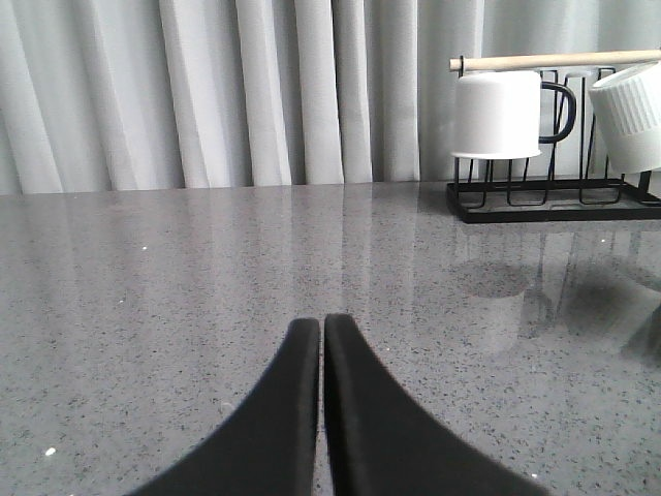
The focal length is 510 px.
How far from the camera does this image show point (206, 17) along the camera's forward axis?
731mm

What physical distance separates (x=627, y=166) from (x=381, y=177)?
0.348 metres

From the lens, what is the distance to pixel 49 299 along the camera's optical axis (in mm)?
443

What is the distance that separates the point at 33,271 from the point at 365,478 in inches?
20.93

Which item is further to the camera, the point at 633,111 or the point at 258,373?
the point at 633,111

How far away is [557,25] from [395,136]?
26.6 centimetres

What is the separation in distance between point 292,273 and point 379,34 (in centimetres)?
43.4

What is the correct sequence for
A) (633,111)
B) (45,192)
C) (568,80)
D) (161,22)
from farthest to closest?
(45,192) > (161,22) > (568,80) > (633,111)

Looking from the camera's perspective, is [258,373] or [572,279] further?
[572,279]

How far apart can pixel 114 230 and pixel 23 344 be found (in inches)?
9.87

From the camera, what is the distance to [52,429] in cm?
28.8

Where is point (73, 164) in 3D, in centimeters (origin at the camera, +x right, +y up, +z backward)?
(-39.5, 9.2, -78.3)

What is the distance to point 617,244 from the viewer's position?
1.652 feet

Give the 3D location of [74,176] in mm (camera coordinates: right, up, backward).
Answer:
(-396, 75, -788)

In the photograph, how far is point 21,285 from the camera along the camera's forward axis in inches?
18.59

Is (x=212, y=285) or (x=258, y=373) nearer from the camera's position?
(x=258, y=373)

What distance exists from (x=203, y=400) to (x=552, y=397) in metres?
0.203

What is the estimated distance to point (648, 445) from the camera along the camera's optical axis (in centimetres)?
25.6

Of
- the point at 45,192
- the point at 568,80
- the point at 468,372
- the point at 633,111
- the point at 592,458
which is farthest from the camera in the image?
the point at 45,192

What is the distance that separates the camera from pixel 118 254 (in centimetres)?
53.3

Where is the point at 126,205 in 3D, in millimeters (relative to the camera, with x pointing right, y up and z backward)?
(-284, 28, -706)

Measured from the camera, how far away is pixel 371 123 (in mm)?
773

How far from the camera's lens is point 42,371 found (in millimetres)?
341
